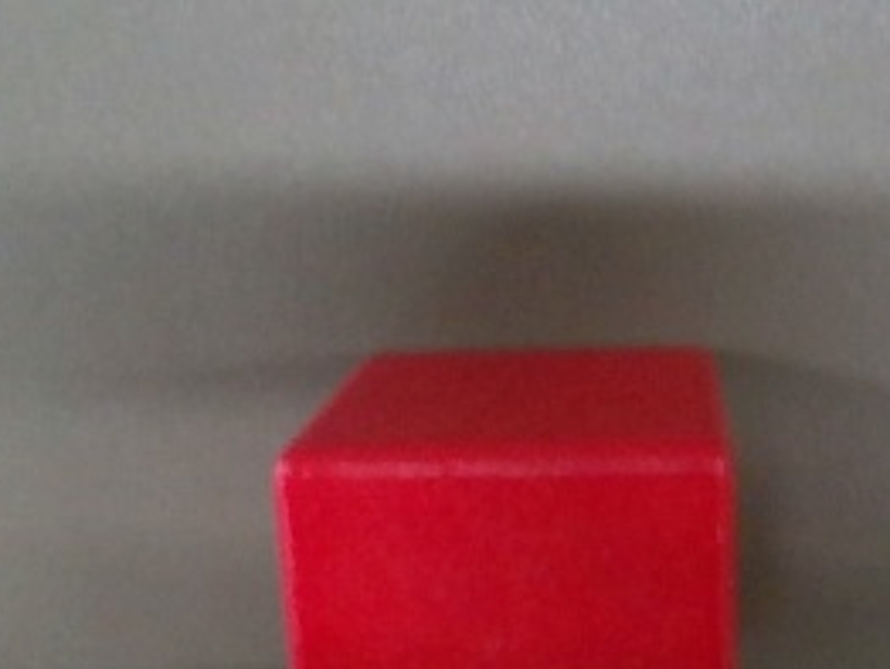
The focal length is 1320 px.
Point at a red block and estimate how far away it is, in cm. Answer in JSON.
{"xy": [501, 521], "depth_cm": 14.1}
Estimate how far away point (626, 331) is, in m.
0.18
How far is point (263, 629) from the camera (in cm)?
19.7
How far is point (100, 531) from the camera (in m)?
0.20
